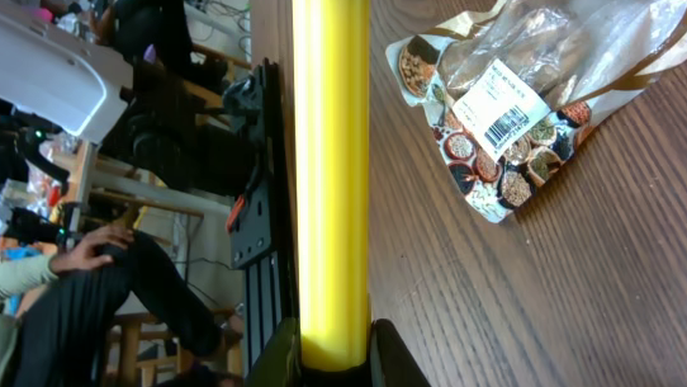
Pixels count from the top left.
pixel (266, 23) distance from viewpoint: 0.583 metres
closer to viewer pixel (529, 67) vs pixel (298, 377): pixel (298, 377)
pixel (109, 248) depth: 1.168 metres
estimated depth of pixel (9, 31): 0.275 metres
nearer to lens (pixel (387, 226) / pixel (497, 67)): pixel (497, 67)
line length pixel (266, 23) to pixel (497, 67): 0.432 metres
